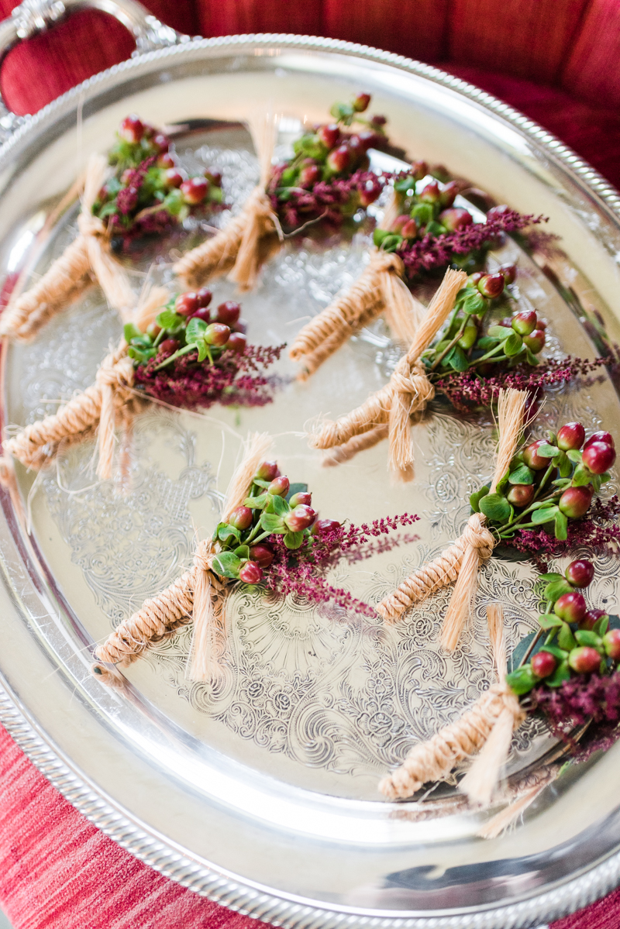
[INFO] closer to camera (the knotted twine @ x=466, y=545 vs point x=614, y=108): The knotted twine @ x=466, y=545
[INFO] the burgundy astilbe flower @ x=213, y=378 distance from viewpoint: 24.4 cm
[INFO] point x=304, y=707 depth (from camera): 20.8 cm
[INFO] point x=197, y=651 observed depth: 21.2 cm
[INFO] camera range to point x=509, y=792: 19.7 cm
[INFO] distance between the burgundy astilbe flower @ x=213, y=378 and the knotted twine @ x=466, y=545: 8.7 cm
